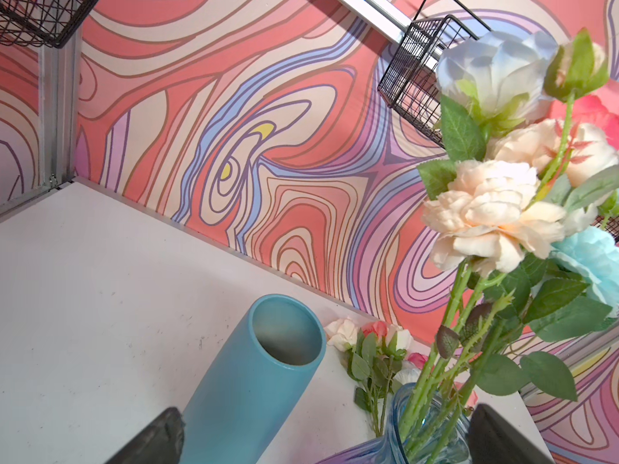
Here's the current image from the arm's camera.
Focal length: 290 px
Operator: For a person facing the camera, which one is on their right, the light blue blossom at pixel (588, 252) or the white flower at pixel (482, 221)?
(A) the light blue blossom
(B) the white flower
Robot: B
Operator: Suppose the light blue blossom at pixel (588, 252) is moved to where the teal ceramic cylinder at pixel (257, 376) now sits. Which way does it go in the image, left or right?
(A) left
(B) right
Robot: A
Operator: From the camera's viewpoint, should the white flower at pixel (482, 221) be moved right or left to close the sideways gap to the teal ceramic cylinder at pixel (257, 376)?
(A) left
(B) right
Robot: A
